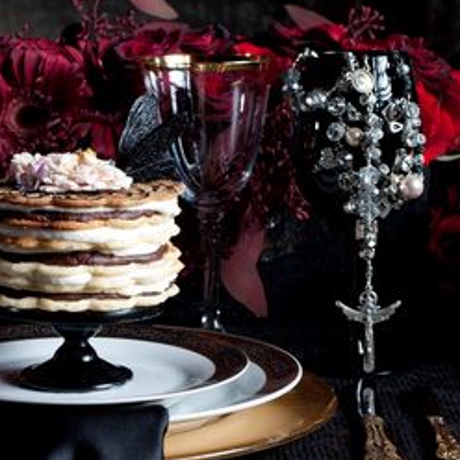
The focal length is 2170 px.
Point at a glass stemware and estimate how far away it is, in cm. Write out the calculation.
Pixel: (362, 156)
Opposite edges: (351, 52), (373, 371)
Span in pixels = √((373 − 351)² + (371 − 52)²) = 320 px
True span ≈ 21.1 cm
Distance from the camera = focal length × true span / span in pixels = 2170 × 21.1 / 320 = 143.1 cm
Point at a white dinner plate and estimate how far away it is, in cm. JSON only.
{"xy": [182, 407], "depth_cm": 131.4}
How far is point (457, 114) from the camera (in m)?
1.540
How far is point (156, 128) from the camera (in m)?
1.475
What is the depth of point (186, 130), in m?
1.472
